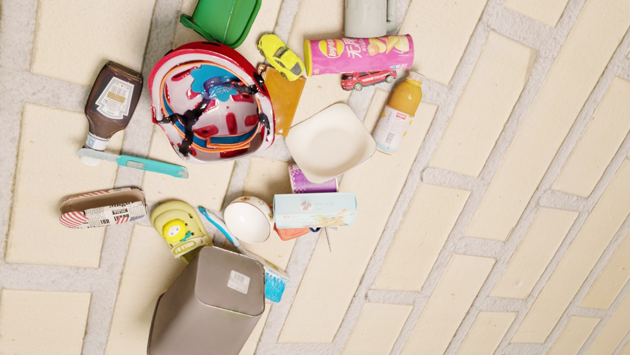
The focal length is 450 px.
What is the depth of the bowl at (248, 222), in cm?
100.3
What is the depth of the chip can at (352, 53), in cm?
89.9
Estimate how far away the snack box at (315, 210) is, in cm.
96.1
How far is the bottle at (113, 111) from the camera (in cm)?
83.3
